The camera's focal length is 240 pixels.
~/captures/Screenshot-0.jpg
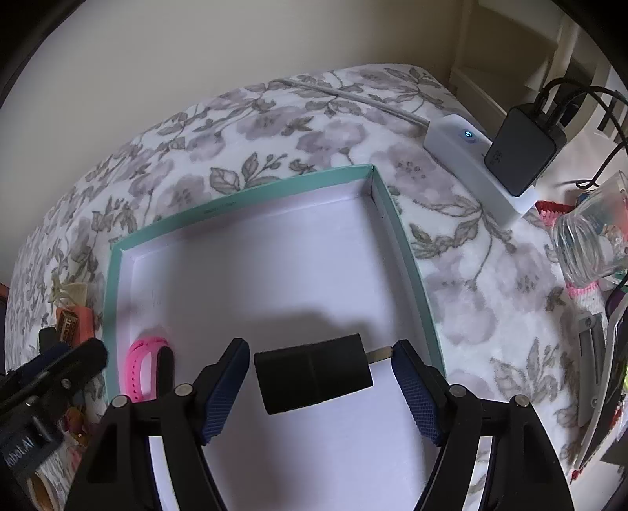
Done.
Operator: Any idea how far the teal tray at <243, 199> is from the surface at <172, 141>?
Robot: 0.207 metres or so.
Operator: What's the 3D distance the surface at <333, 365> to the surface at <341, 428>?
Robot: Somewhere around 0.058 metres.
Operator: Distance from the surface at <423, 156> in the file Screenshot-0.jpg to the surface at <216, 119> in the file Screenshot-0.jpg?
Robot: 0.250 metres
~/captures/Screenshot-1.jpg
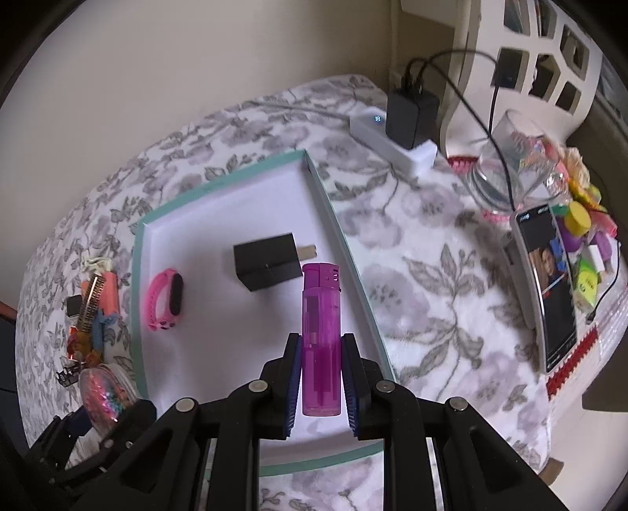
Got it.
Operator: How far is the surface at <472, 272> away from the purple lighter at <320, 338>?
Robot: Just about 0.177 metres.
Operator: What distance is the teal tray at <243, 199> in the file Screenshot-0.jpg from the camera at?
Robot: I'd estimate 0.161 metres.
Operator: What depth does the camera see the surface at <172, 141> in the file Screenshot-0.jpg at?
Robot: Roughly 0.243 metres.
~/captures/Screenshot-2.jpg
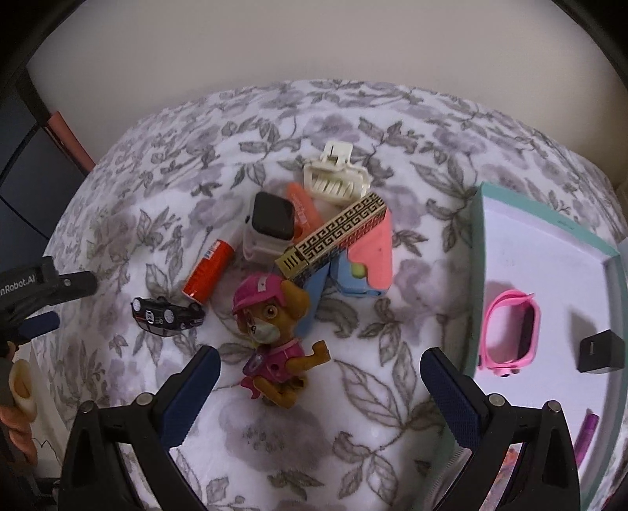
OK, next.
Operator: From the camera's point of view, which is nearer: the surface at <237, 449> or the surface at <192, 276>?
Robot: I'd say the surface at <237, 449>.
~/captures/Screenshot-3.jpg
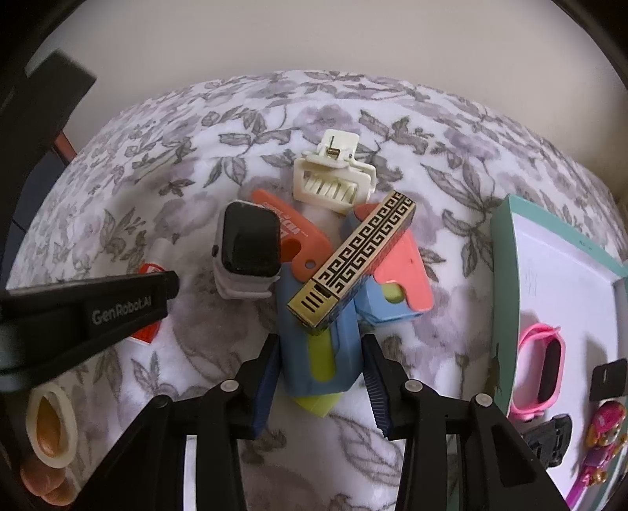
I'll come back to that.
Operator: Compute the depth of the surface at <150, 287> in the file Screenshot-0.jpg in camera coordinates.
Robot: I'd say 0.172 metres.
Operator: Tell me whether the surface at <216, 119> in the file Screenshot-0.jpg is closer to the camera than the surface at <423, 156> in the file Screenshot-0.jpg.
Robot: Nope.
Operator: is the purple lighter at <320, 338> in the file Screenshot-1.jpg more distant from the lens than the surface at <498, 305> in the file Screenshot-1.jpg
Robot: Nope.
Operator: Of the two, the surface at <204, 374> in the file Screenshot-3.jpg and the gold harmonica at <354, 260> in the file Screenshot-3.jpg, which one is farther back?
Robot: The more distant is the surface at <204, 374> in the file Screenshot-3.jpg.
